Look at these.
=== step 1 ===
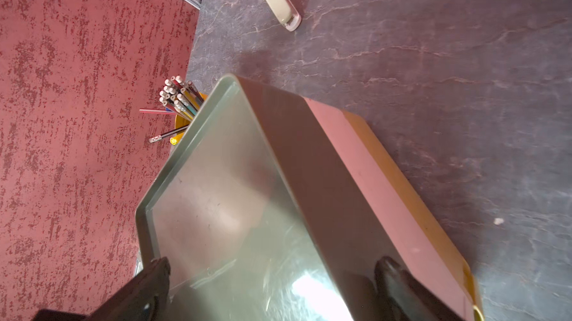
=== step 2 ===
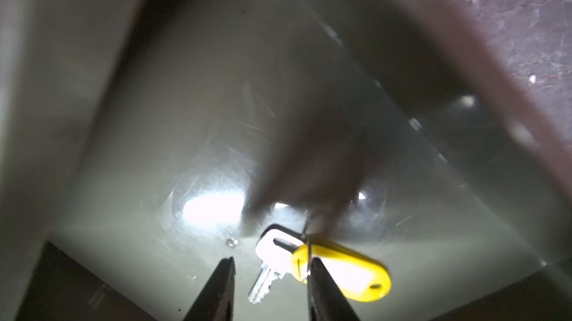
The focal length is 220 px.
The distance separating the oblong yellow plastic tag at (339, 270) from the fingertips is 0.03 m.
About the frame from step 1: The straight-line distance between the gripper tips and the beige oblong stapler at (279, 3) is 0.38 m.
